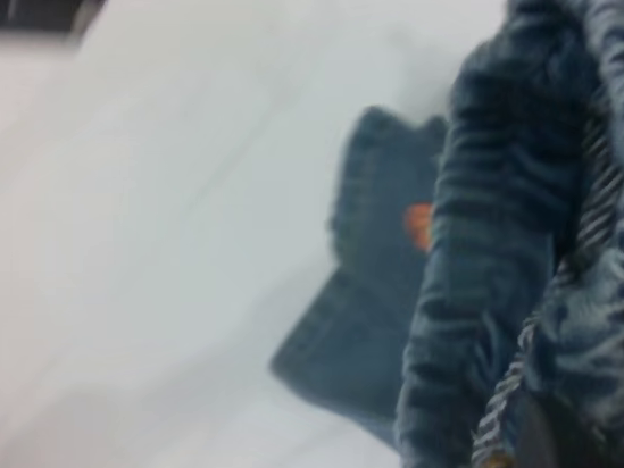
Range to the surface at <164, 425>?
Somewhere near 43.3 cm.
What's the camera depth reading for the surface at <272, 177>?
44.6 cm, roughly.
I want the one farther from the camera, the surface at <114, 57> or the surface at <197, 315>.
Farther: the surface at <114, 57>
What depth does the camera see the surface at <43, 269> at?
Maybe 54.0 cm.
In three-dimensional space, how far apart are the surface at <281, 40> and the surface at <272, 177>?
10.2 cm or so.
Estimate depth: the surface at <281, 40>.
It's about 48.0 cm away.
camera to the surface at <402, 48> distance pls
Close to 42.5 cm.
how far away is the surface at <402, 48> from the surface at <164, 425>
Around 27.6 cm, point to point.
